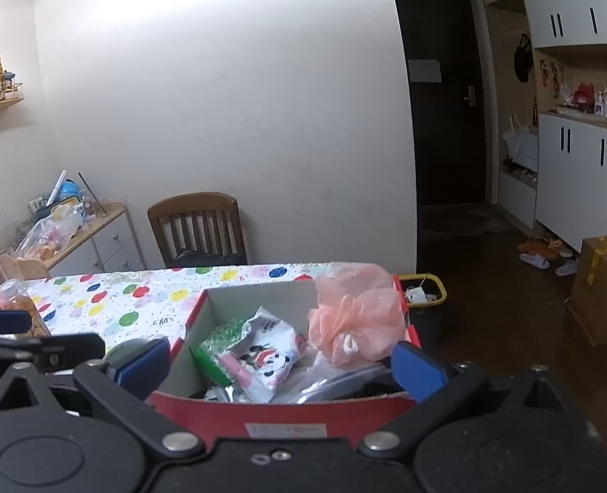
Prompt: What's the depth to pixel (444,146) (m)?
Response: 2.716 metres

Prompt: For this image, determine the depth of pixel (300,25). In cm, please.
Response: 110.0 centimetres

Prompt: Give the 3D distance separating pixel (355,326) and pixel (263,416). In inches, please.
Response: 5.5 inches

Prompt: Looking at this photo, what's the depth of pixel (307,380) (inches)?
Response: 14.2 inches

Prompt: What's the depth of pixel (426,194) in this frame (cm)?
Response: 288.0 centimetres

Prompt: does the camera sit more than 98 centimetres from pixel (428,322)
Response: Yes

